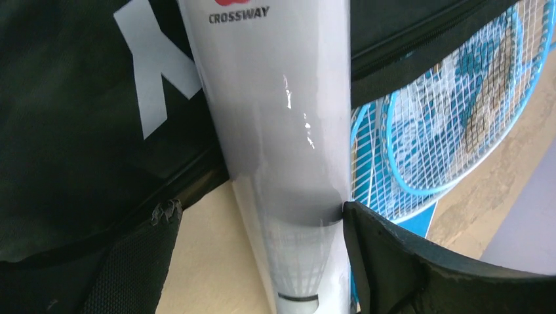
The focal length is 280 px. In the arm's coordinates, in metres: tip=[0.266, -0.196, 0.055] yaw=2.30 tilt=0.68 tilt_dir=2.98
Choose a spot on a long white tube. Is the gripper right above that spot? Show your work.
Long white tube: pixel (271, 44)
Going straight down, the gripper lands at: (267, 207)
Error right in the image ≈ -0.005 m
Error up in the image ≈ 0.080 m
Image right, in the arm's axes = (cos(yaw), sin(yaw)) = (cos(2.30), sin(2.30)) = (-0.666, 0.746)
Image up, in the arm's axes = (-sin(yaw), cos(yaw)) = (-0.746, -0.666)
Move = error right × image right + error up × image up = -0.005 × (-0.666, 0.746) + 0.080 × (-0.746, -0.666) = (-0.056, -0.057) m
Goal = tip + move = (0.266, -0.196) + (-0.056, -0.057) = (0.210, -0.253) m
Distance to move = √((-0.056)² + (-0.057)²) = 0.080 m
Lined up (within 0.02 m)? 0.080 ≥ 0.02, so no
